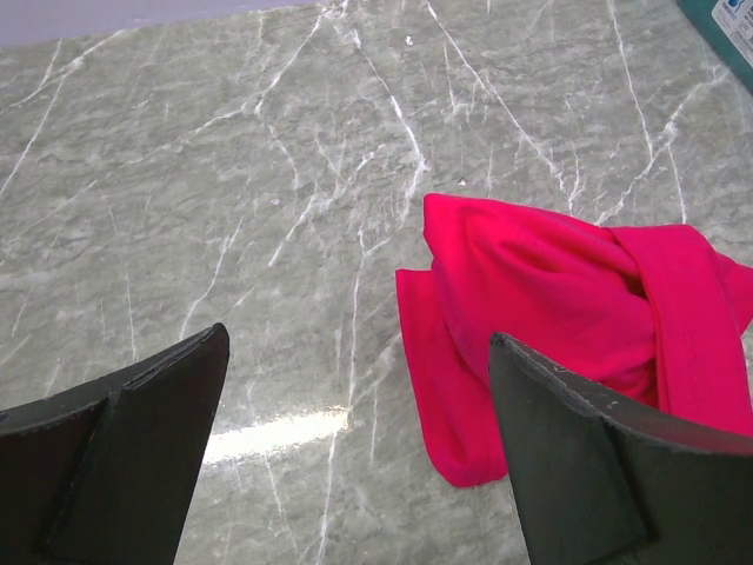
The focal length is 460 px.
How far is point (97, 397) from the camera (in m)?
0.088
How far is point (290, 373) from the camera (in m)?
0.366
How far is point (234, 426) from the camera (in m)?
0.349
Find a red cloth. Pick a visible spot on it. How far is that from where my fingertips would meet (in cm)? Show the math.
Where the fingertips would meet: at (356, 340), depth: about 14.9 cm
Red cloth: at (639, 308), depth: about 30.4 cm
Forward = object depth - fingertip depth = 30.4 - 14.9 = 15.5 cm
Right of the fingertips: about 18.2 cm
Down from the fingertips: about -0.2 cm
Straight-line distance = sqrt(forward^2 + right^2 + down^2) = sqrt(15.5^2 + 18.2^2 + (-0.2)^2) = 23.9 cm
